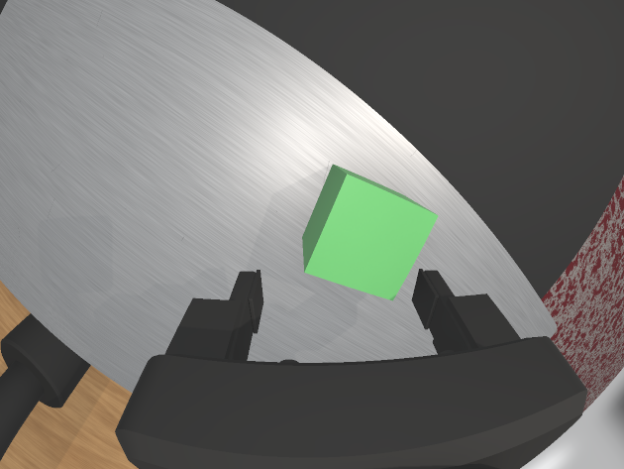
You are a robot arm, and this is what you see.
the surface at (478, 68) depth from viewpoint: 11.2 cm.
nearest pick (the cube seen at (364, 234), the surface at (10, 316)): The cube seen at (364, 234).
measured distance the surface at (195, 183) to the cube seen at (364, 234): 8.2 cm.
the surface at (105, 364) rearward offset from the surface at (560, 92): 4.8 cm.
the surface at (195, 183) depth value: 12.5 cm.
